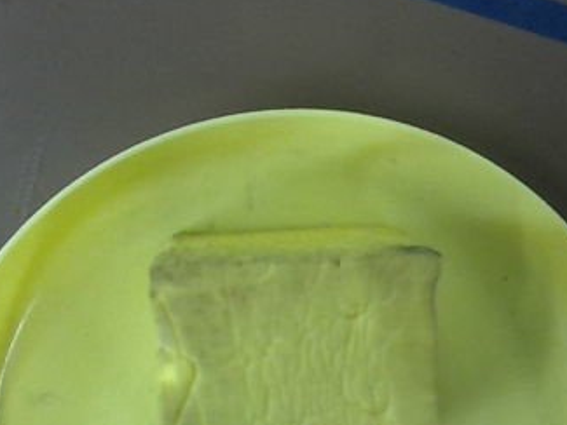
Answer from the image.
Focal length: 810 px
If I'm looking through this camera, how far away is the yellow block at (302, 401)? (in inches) 7.2
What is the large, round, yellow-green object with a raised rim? It is a plate or shallow dish.
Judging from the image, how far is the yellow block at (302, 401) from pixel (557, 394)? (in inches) 3.3
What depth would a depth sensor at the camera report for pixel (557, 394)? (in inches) 8.8
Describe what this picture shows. A pale, wrinkled, squarish object sits on a round yellow-green dish on a grey surface, with a bit of blue in the top right corner.
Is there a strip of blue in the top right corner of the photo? Yes, a blue strip crosses the top right corner.
